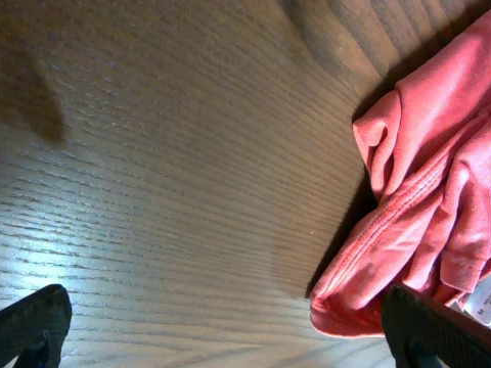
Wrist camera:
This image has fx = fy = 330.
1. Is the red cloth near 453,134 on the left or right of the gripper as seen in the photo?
right
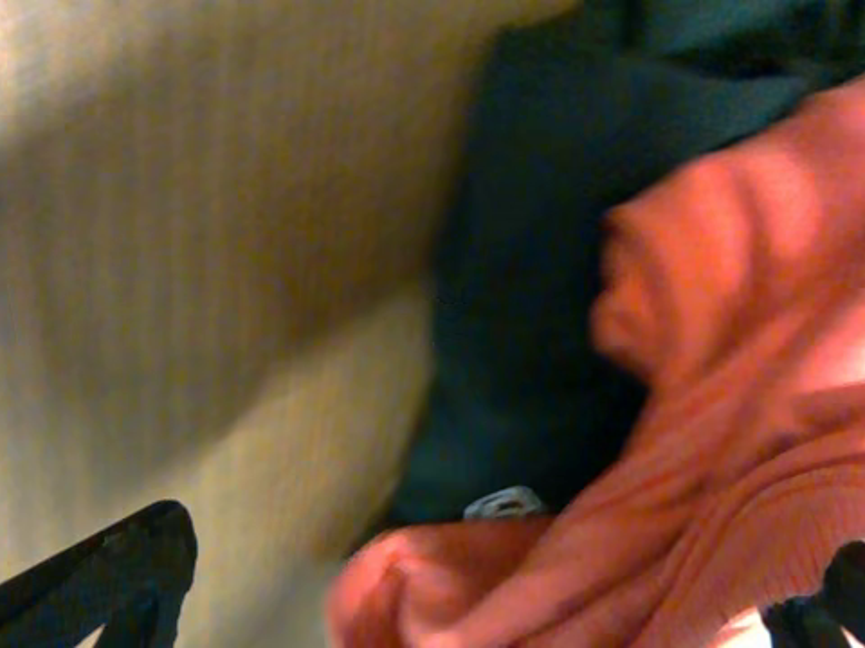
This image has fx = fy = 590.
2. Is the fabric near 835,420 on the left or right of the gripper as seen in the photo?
right
